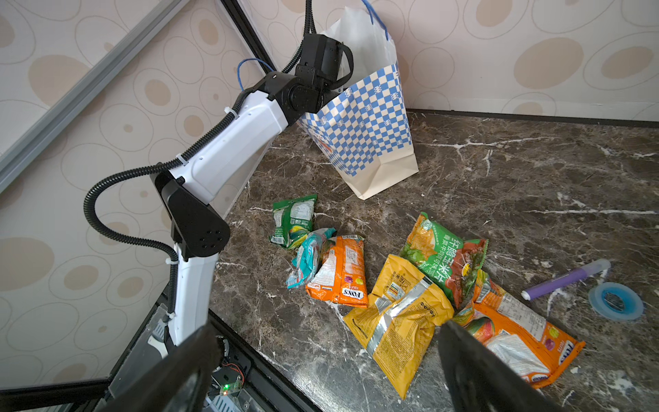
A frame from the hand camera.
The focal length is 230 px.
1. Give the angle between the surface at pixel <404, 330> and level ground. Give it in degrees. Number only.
17
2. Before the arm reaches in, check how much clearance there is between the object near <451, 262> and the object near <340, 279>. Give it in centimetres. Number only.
8
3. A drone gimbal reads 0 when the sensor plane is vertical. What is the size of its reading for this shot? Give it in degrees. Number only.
54
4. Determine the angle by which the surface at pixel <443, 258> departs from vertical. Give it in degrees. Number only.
82
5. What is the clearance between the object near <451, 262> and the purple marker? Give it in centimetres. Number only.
7
